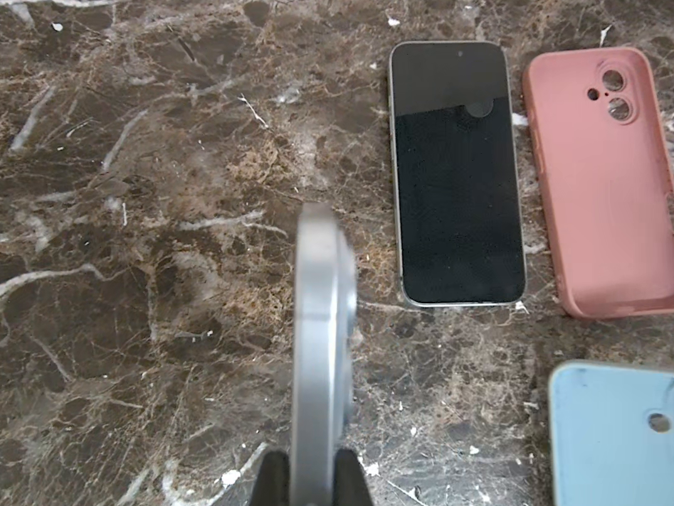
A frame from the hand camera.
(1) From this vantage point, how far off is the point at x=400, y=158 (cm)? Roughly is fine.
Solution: roughly 24 centimeters
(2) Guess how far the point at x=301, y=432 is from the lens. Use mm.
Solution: roughly 73 millimeters
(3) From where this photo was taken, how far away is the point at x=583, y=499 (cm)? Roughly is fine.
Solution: roughly 23 centimeters
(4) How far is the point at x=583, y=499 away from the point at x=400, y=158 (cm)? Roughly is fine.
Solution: roughly 19 centimeters
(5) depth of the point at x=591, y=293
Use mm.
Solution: roughly 253 millimeters
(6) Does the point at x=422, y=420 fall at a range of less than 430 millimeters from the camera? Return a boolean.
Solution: true
